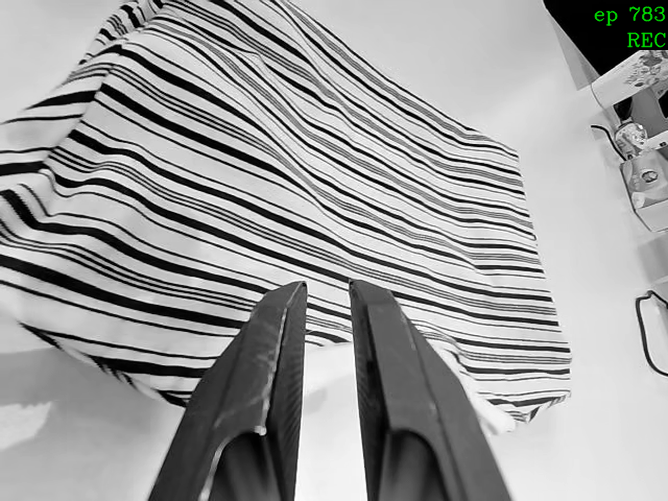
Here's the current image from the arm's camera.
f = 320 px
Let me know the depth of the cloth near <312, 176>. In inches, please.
7.4 inches
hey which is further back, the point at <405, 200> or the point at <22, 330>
The point at <405, 200>
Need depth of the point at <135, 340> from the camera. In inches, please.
4.5 inches
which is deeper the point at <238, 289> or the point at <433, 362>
The point at <238, 289>
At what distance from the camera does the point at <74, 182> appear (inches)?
4.9 inches
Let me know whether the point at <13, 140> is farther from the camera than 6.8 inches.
No
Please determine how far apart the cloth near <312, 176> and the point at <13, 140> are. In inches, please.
5.1 inches
